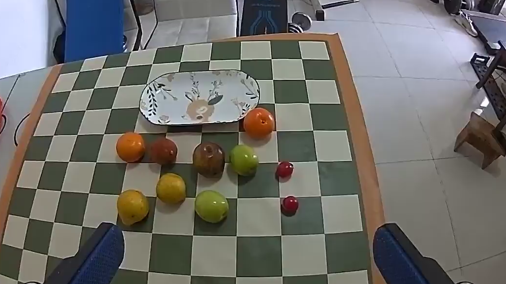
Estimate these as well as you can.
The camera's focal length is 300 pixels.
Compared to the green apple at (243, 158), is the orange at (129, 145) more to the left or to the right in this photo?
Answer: left
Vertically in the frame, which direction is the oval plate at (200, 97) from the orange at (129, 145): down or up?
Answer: up
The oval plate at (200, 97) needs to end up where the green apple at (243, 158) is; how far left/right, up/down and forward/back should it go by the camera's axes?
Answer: right: 10.2 centimetres, down: 13.2 centimetres and back: 12.7 centimetres
